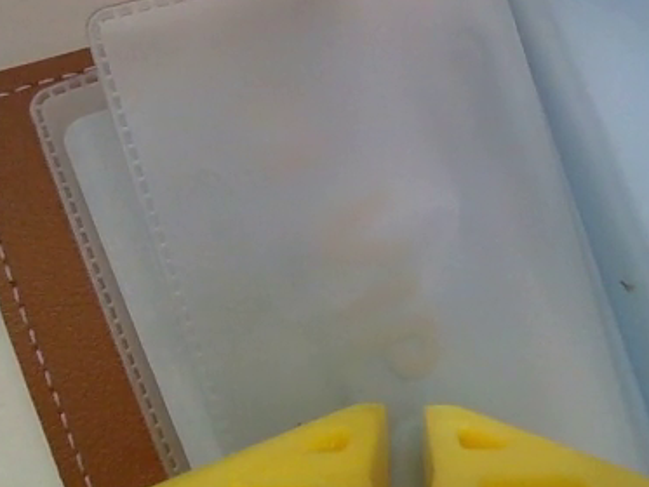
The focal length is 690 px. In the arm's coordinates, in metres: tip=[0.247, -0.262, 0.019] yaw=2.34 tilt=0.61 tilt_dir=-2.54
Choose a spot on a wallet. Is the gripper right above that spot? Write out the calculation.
Wallet: at (587, 173)
Spot straight below the gripper: (402, 437)
Error right in the picture ≈ 0.027 m
Error up in the picture ≈ 0.037 m
Picture right, in the arm's axes = (cos(yaw), sin(yaw)) = (cos(2.34), sin(2.34)) = (-0.696, 0.718)
Picture up, in the arm's axes = (-sin(yaw), cos(yaw)) = (-0.718, -0.696)
Move = error right · picture right + error up · picture up = 0.027 · (-0.696, 0.718) + 0.037 · (-0.718, -0.696) = (-0.045, -0.006) m
New position = tip + move = (0.247, -0.262) + (-0.045, -0.006) = (0.202, -0.268) m
Distance to move = √((-0.045)² + (-0.006)²) = 0.045 m
Lined up (within 0.02 m)? 0.045 ≥ 0.02, so no
